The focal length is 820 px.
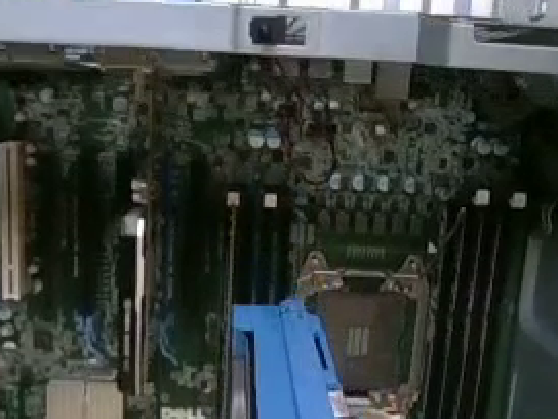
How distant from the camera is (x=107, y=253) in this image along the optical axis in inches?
18.18

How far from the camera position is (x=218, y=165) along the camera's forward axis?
1.504 ft

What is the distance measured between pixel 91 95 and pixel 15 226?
0.084m

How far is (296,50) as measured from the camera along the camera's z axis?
303 millimetres

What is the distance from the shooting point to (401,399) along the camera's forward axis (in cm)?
48.8

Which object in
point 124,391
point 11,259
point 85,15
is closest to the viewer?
point 85,15

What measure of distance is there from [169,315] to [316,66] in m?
0.161

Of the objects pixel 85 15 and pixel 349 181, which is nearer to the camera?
pixel 85 15

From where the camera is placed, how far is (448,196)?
1.548 feet

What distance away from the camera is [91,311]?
46.3 cm

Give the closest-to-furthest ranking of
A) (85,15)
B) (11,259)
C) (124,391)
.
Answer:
1. (85,15)
2. (124,391)
3. (11,259)

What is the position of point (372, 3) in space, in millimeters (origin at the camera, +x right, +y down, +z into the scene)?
(51, -114, 476)

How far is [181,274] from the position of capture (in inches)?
18.32

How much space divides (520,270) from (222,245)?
0.176 m

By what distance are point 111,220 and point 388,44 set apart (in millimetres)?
214

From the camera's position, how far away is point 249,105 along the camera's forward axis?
0.456 meters

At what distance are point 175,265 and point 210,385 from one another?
7.6 cm

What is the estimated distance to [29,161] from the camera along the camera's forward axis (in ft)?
1.440

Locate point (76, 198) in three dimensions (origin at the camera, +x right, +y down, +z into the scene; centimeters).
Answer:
(-11.4, -0.6, 45.5)

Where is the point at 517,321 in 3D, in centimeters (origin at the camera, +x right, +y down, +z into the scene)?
(14.2, 6.7, 49.0)

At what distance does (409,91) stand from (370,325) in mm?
134

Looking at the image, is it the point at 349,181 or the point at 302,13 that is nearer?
the point at 302,13
